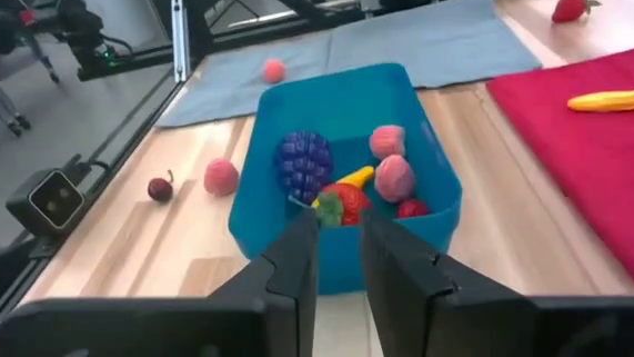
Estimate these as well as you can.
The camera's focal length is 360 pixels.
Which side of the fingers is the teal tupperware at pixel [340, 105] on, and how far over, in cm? 2 centimetres to the right or so.
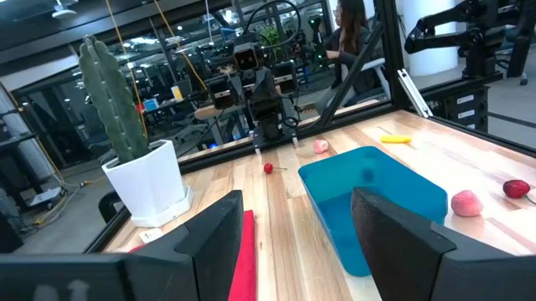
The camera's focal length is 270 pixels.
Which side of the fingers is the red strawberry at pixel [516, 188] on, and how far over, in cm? 29 centimetres to the right or so.
